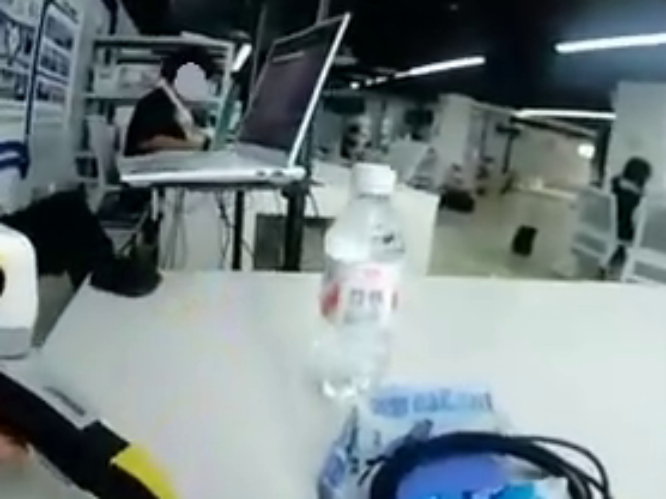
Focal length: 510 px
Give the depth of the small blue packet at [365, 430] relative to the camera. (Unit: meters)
Depth: 0.317 meters.

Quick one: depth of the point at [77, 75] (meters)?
Roughly 4.044 meters from the viewpoint.

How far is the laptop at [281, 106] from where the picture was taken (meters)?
About 0.802 meters from the camera.

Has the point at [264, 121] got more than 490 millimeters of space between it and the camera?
yes

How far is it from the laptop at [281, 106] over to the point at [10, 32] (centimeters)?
Roughly 267.3 centimeters in a straight line.

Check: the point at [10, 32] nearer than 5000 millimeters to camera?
yes

